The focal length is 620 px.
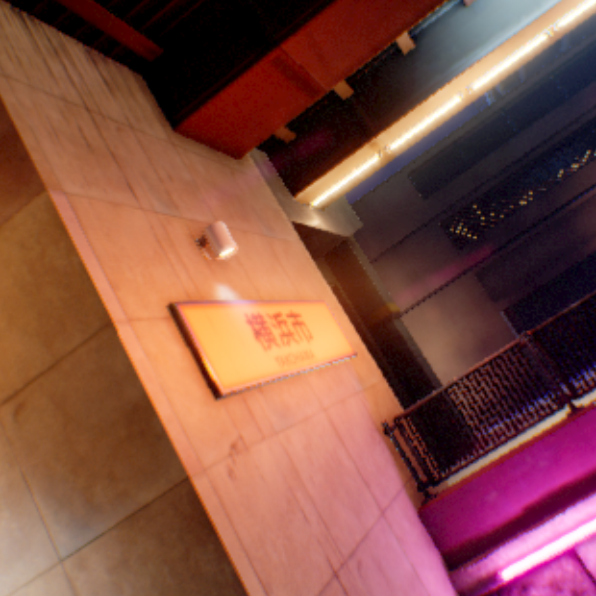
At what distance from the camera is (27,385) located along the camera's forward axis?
6.18 meters

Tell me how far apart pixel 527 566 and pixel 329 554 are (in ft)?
10.9

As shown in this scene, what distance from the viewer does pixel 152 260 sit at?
697cm

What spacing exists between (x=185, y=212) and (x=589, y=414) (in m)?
6.05

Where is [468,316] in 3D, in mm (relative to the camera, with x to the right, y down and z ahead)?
(8207, 753, 28745)

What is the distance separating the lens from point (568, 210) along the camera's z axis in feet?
88.2

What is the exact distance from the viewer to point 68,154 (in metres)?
6.76

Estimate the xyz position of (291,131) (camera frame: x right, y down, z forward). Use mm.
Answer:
(-100, -4036, 14466)

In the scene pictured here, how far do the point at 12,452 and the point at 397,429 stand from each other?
599cm

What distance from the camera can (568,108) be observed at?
26780 millimetres

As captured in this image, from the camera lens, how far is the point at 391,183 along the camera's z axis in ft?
98.9

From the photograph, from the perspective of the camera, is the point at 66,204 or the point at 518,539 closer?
the point at 66,204

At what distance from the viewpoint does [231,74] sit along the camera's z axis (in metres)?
9.35

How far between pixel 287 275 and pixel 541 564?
5.53 meters

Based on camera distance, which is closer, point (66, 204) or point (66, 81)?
point (66, 204)

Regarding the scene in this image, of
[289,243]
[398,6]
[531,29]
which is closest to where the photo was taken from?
[398,6]

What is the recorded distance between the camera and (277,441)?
275 inches

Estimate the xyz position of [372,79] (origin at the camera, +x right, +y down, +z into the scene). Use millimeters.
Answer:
(1803, -5238, 14047)

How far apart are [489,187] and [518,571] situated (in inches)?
897

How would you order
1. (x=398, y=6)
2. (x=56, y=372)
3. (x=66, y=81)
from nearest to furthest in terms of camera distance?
(x=56, y=372) → (x=66, y=81) → (x=398, y=6)

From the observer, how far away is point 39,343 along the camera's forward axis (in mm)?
6134

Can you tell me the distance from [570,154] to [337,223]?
657 inches

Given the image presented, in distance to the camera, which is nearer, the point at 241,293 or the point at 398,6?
the point at 241,293
